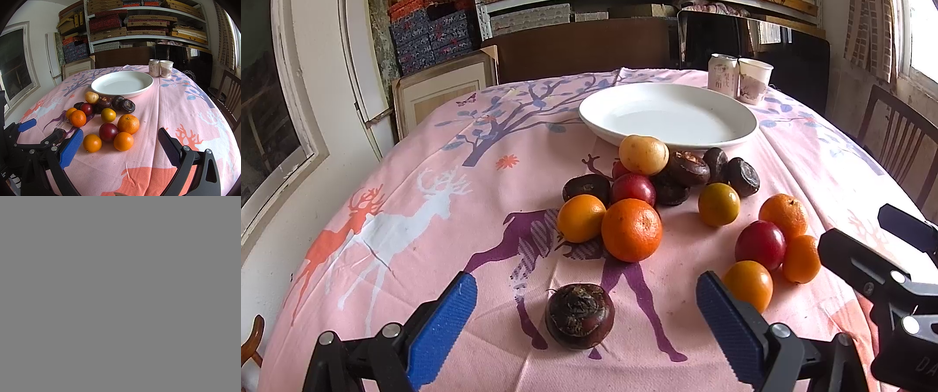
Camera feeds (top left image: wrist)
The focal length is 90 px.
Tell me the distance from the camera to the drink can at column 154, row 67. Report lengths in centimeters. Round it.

44 centimeters.

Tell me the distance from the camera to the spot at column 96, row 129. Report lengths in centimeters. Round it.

22 centimeters.

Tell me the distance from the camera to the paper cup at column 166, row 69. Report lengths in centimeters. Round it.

40 centimeters.

